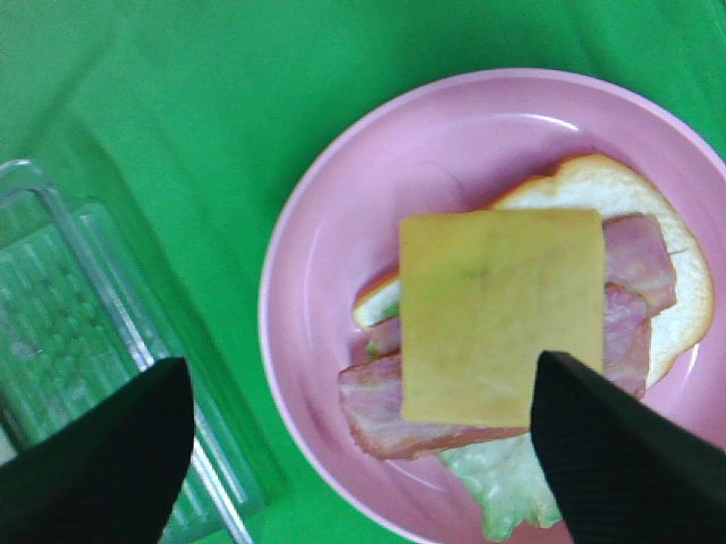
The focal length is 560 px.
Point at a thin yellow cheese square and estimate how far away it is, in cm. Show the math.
Pixel: (503, 286)
Edge pixels: (502, 210), (502, 426)
Size in the image = 426 − 210 = 216 px
Physical size ≈ 8.6 cm
Distance = focal length × physical size ÷ size in the image = 560 × 8.6 ÷ 216 = 22.3 cm
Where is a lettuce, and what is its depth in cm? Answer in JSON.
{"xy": [500, 470], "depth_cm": 22.7}
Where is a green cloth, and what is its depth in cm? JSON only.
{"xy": [183, 112], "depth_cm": 26.2}
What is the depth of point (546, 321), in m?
0.220
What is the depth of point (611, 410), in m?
0.091
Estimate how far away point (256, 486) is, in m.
0.280
